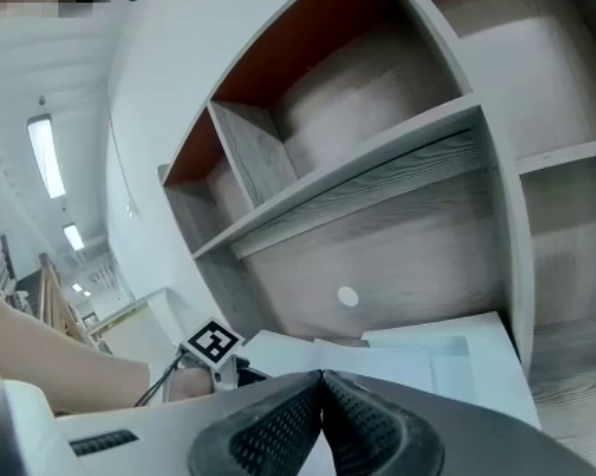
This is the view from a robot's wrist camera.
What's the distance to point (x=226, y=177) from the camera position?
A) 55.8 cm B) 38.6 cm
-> A
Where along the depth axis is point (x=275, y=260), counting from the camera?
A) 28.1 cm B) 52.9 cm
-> B
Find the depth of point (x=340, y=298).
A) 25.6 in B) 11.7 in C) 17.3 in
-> C
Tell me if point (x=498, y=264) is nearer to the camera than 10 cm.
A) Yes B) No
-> B
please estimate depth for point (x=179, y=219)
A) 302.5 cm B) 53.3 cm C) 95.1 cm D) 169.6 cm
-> B
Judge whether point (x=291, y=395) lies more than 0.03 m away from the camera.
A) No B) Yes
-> B
